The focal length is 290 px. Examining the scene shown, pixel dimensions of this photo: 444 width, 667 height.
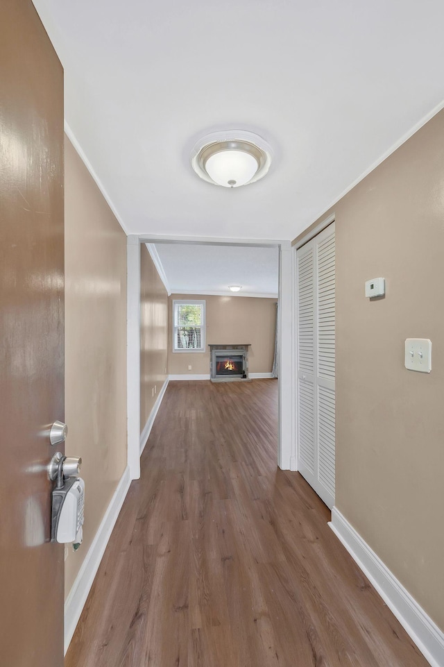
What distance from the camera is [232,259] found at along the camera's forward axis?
14.6 ft

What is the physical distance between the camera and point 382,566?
145 cm

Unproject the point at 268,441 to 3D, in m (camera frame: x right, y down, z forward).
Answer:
(0.56, 1.30, 3.49)

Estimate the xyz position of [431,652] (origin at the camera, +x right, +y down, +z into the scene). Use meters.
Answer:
(0.83, 1.26, 1.15)

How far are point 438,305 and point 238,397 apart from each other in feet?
16.6

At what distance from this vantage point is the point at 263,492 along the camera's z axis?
7.78 feet

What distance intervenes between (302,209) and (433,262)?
3.63ft

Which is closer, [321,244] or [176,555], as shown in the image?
[176,555]

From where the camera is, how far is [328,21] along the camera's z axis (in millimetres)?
829

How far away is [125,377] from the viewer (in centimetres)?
250

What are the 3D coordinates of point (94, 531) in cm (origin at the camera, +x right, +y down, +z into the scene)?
(-71, 109, 161)

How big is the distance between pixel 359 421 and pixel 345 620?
2.95ft

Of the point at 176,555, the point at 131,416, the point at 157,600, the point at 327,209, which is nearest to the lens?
the point at 157,600

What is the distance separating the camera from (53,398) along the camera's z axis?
2.42 ft

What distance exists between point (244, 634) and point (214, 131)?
7.14ft

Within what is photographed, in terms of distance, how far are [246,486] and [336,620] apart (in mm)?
1179

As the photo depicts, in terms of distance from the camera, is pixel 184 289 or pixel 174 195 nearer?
pixel 174 195

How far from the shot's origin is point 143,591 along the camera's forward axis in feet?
4.79

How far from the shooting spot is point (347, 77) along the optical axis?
1003 mm

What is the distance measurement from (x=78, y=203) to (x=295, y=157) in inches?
42.2

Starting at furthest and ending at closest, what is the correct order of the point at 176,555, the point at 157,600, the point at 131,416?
the point at 131,416
the point at 176,555
the point at 157,600

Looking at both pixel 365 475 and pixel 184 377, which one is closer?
pixel 365 475

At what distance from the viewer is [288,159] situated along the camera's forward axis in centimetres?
145
